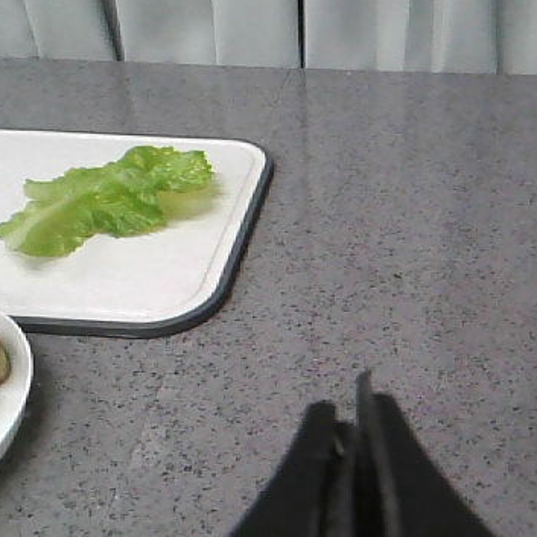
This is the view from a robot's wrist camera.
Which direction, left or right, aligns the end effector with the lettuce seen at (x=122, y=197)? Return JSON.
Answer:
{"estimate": "left"}
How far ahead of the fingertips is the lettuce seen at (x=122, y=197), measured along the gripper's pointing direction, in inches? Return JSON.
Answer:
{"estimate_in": 15.8}
